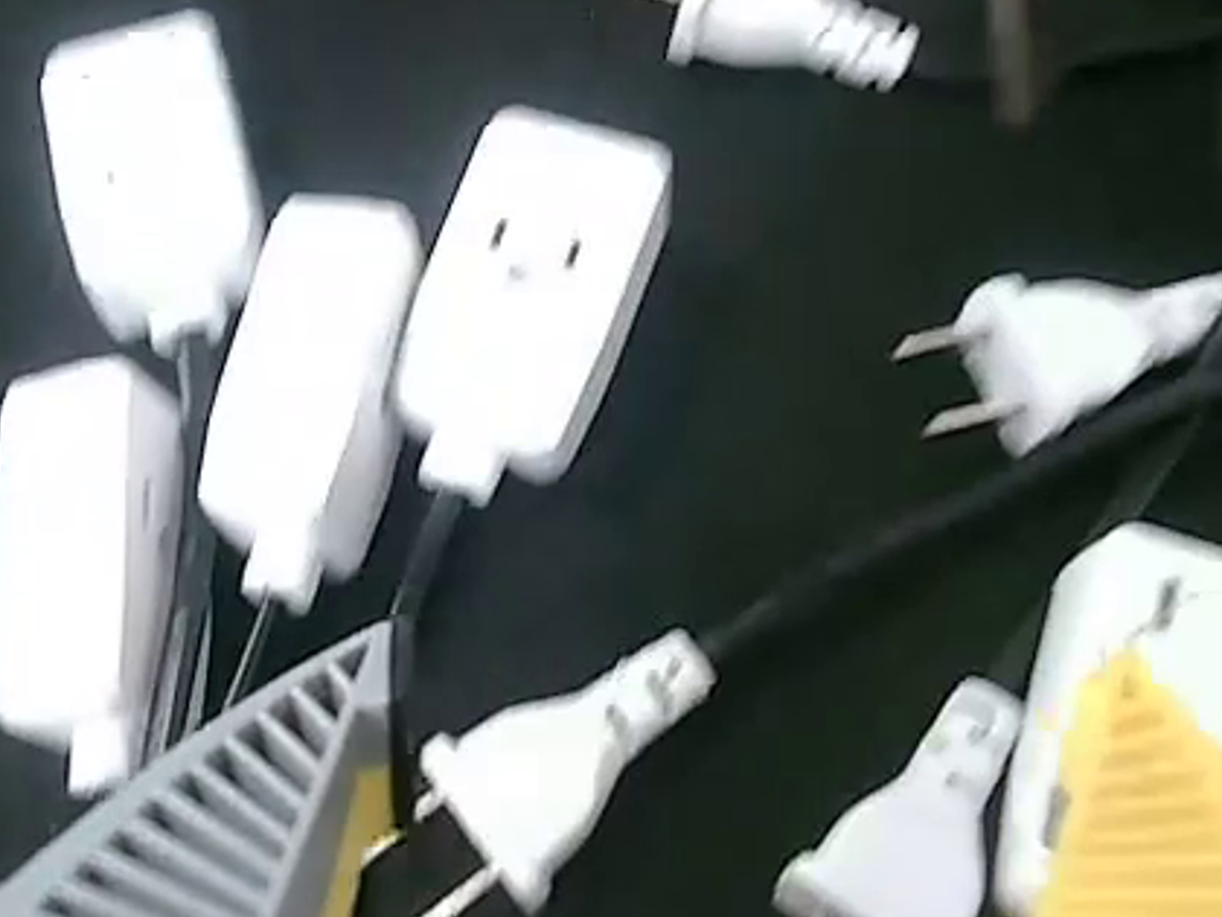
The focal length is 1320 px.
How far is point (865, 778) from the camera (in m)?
0.184
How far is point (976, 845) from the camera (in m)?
0.175
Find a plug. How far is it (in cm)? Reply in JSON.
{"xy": [1054, 350], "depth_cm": 19.7}
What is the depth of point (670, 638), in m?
0.187
